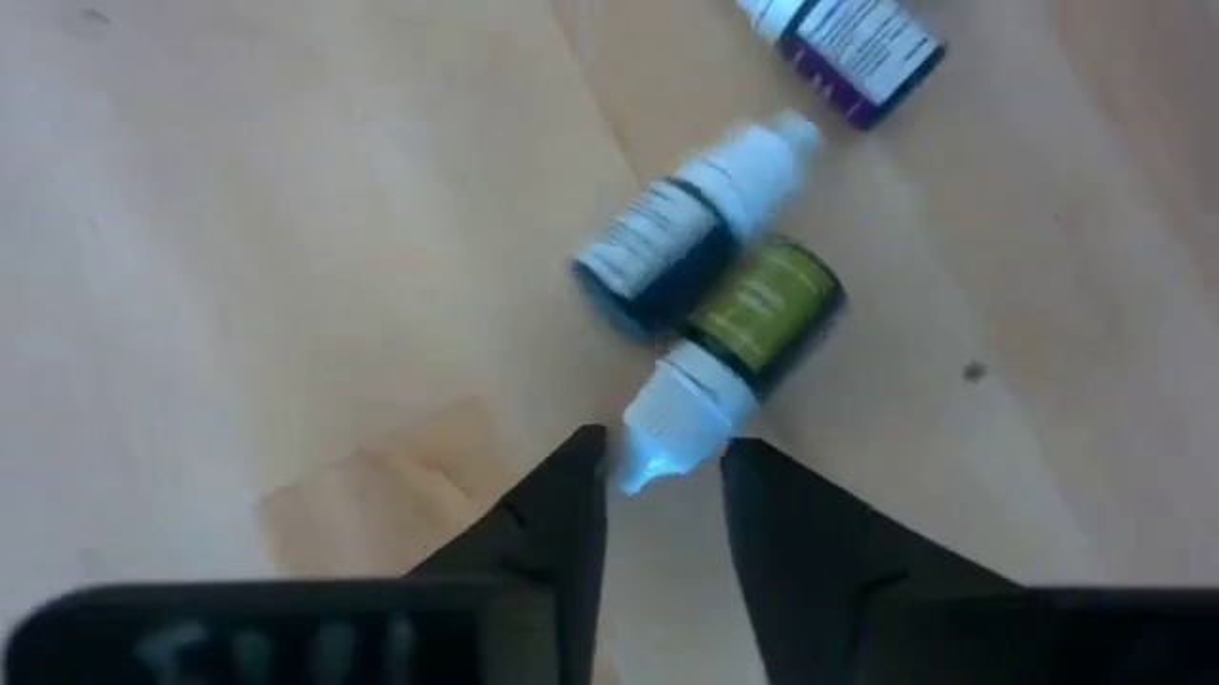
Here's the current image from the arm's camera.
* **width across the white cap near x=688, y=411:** 1.5 centimetres
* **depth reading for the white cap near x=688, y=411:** 9.3 centimetres
